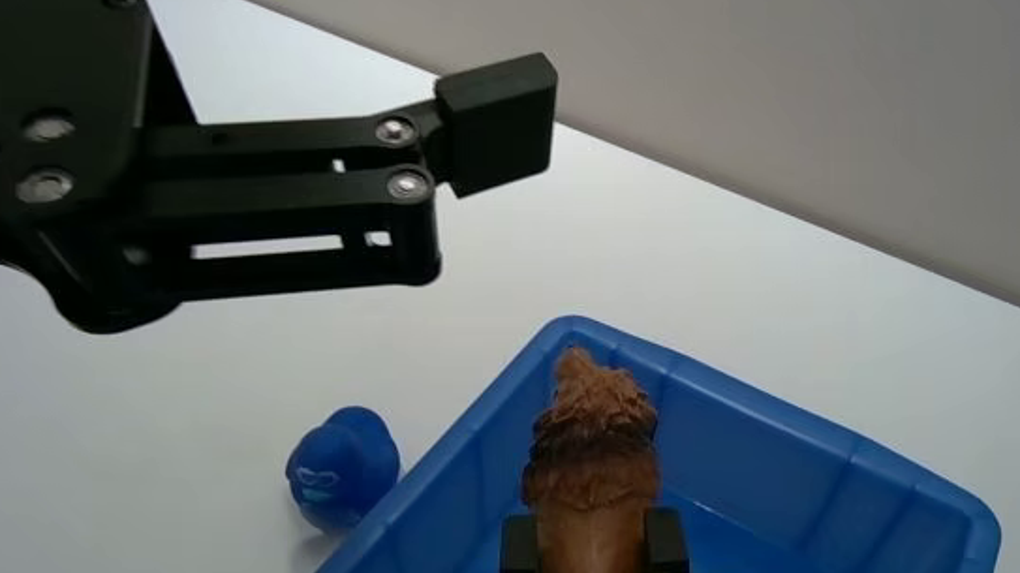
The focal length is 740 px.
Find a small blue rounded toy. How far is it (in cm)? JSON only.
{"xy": [340, 470], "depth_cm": 29.1}
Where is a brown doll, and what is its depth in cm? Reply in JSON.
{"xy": [592, 478], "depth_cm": 15.4}
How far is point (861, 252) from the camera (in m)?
0.47
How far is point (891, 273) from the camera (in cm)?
45.2
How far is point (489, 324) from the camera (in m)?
0.41
